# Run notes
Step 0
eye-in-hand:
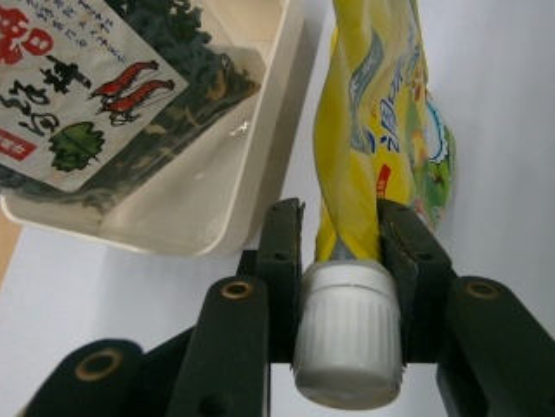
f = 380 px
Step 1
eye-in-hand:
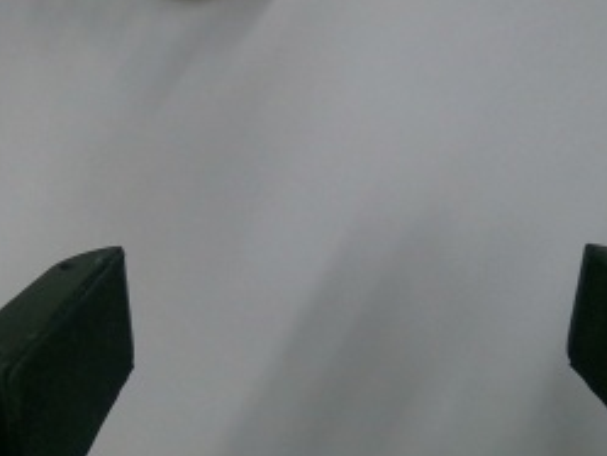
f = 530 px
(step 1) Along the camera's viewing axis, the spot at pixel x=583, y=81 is 16 centimeters out.
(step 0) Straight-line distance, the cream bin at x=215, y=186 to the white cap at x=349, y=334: 24 centimeters.
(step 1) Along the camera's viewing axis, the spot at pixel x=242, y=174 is 17 centimeters out.
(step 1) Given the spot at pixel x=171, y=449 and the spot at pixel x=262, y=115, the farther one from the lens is the spot at pixel x=262, y=115.
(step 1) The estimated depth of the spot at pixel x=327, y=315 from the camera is 15 centimeters.
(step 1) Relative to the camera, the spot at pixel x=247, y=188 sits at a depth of 17 centimeters.
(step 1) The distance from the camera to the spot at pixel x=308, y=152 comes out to 17 centimeters.
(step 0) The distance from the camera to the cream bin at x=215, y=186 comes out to 30 centimeters.
